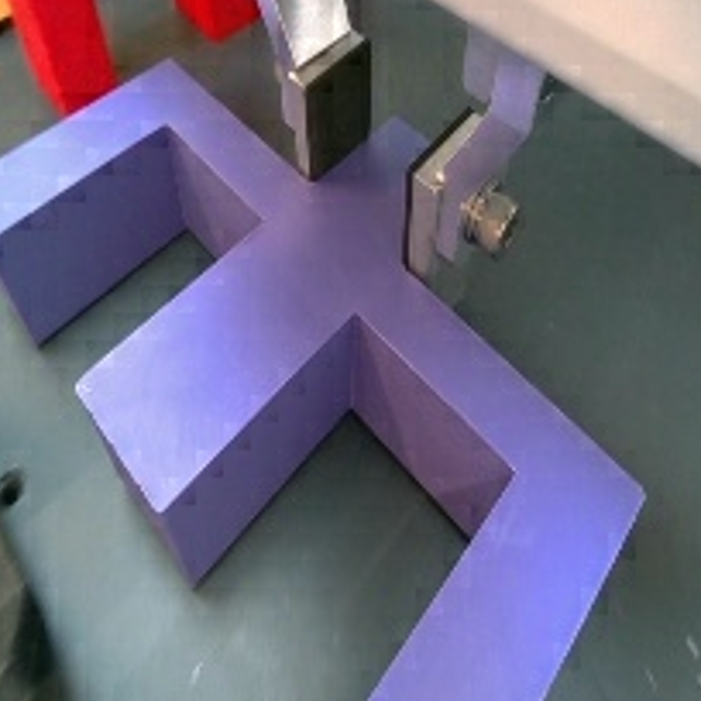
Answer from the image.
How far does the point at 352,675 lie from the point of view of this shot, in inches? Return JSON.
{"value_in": 4.6}
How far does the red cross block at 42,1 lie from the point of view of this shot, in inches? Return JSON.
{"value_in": 6.7}
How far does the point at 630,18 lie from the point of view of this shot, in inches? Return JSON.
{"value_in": 2.5}
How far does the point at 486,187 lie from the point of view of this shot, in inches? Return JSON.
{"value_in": 4.5}
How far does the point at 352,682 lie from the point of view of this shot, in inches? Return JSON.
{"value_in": 4.5}
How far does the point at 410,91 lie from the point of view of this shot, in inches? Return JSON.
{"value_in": 8.4}
